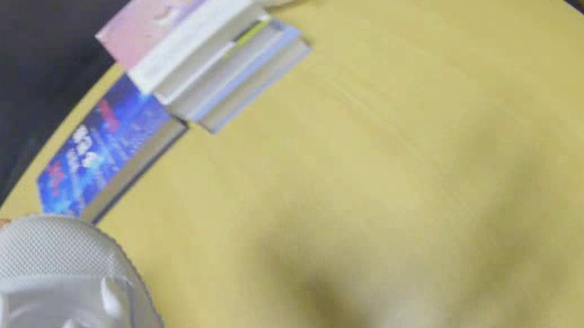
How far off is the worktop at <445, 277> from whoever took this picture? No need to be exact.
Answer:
10 inches
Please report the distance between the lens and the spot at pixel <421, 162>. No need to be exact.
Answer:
13 inches
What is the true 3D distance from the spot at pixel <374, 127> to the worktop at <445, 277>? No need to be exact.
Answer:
6 inches
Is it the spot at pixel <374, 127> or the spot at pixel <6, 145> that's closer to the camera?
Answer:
the spot at pixel <374, 127>
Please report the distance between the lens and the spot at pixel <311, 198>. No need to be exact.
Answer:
13 inches
